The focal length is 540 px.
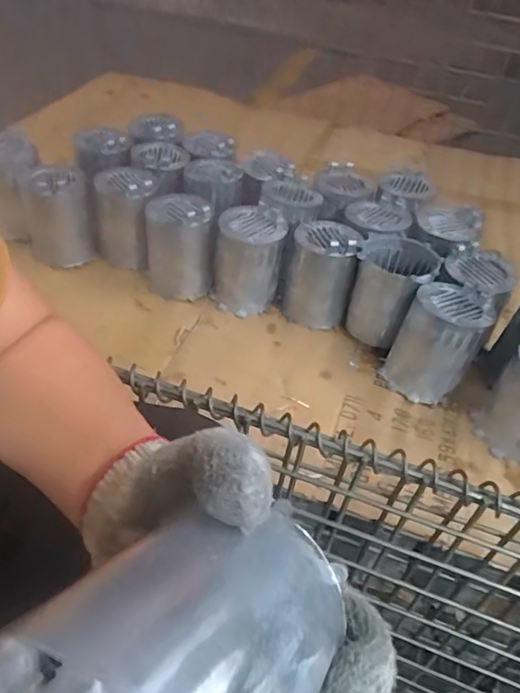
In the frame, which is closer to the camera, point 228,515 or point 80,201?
point 228,515

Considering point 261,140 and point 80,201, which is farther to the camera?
point 261,140

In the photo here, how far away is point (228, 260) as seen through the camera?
685 millimetres

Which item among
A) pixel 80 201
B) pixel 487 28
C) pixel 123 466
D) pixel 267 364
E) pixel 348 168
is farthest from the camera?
pixel 487 28

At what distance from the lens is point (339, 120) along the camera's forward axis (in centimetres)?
136.6

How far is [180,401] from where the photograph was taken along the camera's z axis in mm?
475

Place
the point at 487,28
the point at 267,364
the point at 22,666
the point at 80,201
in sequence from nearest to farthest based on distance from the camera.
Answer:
the point at 22,666 → the point at 267,364 → the point at 80,201 → the point at 487,28

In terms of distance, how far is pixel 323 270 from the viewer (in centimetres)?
66.8

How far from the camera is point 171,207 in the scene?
27.08 inches

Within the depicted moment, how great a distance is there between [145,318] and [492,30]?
0.989 m

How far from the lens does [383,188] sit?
0.806m

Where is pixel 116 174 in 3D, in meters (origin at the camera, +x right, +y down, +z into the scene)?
(-0.197, -0.234, 0.740)

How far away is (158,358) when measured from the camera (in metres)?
0.672

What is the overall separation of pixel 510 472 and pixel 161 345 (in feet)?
1.411

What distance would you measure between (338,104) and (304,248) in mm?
822

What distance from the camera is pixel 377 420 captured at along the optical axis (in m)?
0.612

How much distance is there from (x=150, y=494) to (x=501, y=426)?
47.0 centimetres

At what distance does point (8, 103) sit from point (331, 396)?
105.9 centimetres

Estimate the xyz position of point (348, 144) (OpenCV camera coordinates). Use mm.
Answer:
(207, -478, 1321)

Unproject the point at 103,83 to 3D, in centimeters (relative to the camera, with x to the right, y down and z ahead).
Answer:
(-36.3, -60.5, 126.3)

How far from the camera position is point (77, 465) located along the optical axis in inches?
11.79

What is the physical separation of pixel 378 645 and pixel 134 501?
0.123 metres

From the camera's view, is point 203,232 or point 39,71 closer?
point 203,232
